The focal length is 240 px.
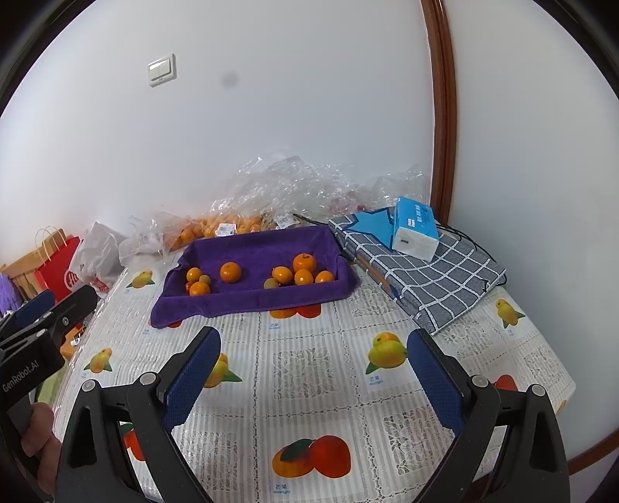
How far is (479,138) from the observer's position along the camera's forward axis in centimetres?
45.8

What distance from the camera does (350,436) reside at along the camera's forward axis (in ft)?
0.688

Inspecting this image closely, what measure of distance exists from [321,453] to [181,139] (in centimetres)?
75.3

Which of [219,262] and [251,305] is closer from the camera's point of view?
[251,305]

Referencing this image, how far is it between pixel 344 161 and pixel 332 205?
0.466 ft

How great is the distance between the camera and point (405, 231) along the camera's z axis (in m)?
0.424

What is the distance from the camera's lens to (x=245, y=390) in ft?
0.862

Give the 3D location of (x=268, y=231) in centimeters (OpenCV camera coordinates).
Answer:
(-10.5, -7.3, 53.6)

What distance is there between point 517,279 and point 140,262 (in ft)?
3.255

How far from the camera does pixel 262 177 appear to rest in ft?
2.019

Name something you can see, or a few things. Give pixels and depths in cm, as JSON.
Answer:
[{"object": "purple towel-lined tray", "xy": [248, 305], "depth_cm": 37.4}, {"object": "small round orange citrus fruits", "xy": [303, 277], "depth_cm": 40.2}]

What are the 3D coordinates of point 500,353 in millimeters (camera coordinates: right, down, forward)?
(278, 134, 257)

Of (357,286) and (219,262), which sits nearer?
(357,286)

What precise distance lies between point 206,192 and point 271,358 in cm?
53.2

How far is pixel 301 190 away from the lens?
618mm

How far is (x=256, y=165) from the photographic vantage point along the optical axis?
0.608 meters

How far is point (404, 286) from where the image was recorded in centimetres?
34.9

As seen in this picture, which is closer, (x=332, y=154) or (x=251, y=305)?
(x=251, y=305)
